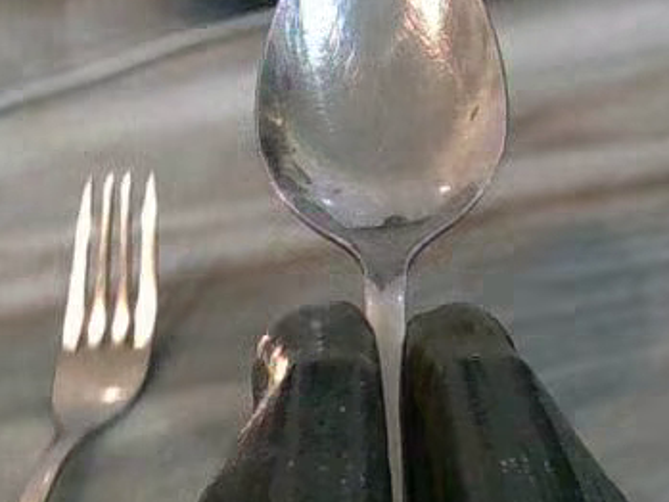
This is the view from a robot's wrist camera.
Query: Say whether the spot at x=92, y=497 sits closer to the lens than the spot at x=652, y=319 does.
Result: Yes
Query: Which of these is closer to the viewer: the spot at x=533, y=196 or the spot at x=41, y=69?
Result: The spot at x=533, y=196
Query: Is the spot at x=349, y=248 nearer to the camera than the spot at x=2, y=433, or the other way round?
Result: The spot at x=349, y=248
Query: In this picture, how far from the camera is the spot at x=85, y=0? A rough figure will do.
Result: Roughly 0.37 m
